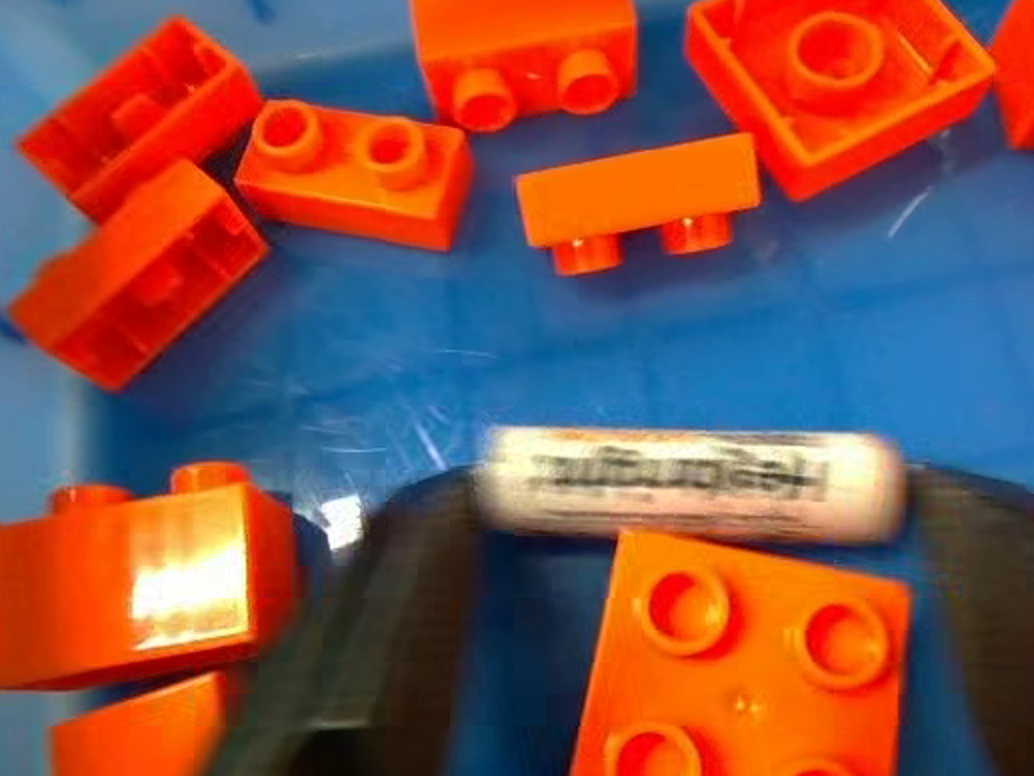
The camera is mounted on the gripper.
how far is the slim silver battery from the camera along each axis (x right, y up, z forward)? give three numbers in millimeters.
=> 27, -6, 96
